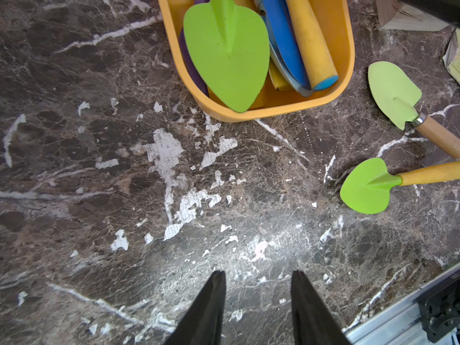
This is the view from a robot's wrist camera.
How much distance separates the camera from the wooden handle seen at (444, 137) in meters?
0.286
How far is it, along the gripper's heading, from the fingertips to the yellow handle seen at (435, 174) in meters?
0.186
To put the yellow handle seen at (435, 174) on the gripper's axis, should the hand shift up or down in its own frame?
down
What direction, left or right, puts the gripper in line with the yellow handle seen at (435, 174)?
right
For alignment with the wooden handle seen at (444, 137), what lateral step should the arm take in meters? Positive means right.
0.276
